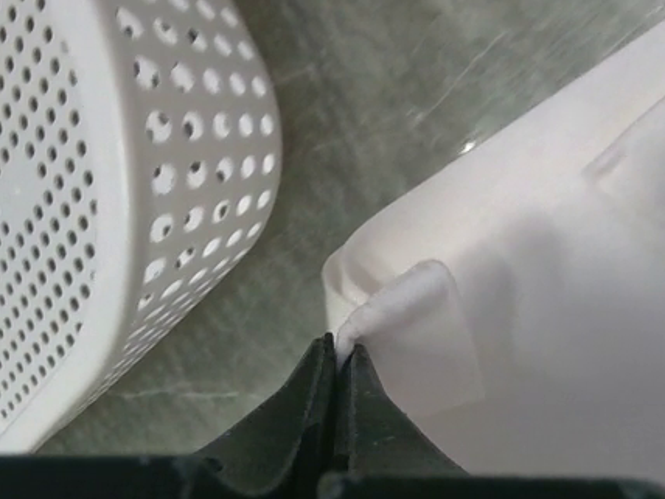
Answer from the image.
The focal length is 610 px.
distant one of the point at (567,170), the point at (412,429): The point at (567,170)
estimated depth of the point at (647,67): 14.3 cm
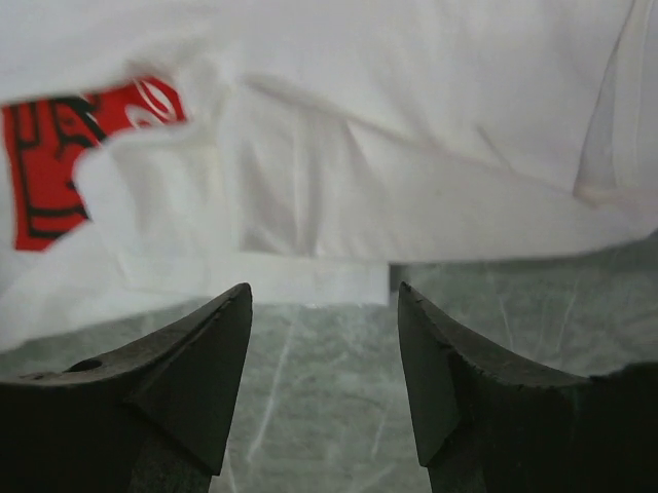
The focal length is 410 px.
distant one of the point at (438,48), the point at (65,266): The point at (65,266)
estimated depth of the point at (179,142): 27.1 cm
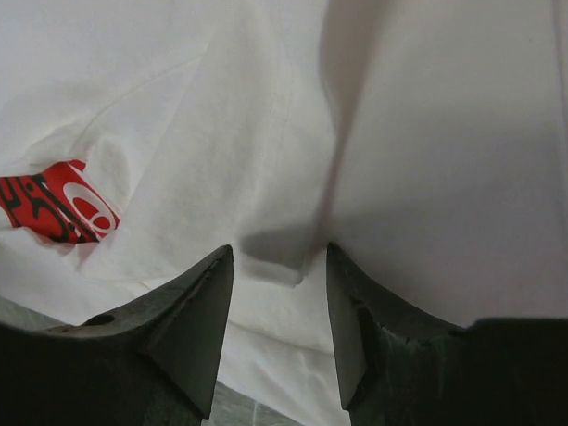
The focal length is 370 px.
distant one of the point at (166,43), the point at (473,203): The point at (166,43)
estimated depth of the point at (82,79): 17.8 cm
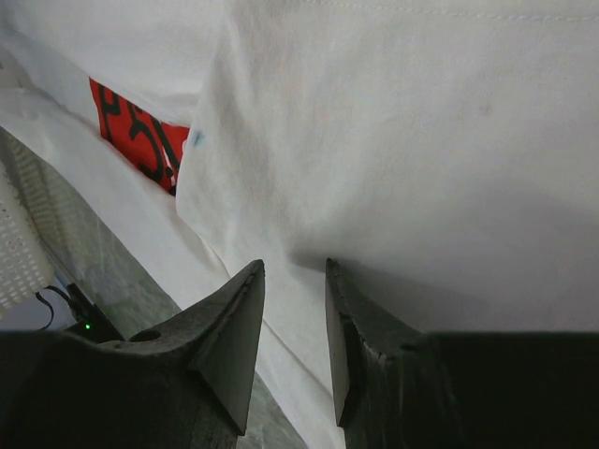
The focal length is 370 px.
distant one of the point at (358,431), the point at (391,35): The point at (391,35)
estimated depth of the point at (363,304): 9.6 cm
